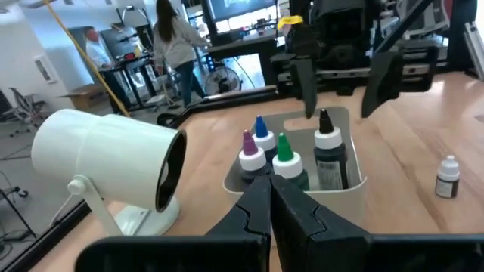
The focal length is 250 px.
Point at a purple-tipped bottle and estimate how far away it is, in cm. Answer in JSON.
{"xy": [255, 167], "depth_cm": 25.5}
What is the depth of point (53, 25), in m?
5.025
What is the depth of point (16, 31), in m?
4.850
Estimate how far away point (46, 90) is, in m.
5.269
